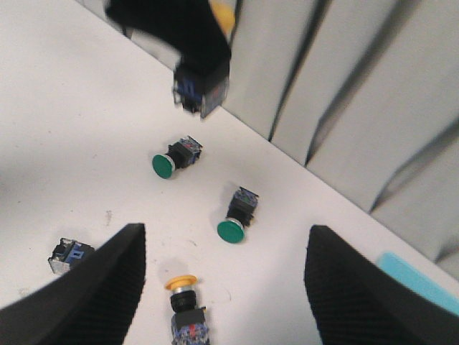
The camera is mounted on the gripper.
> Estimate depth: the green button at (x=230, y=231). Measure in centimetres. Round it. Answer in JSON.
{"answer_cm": 48}
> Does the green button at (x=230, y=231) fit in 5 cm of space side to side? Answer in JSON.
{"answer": true}
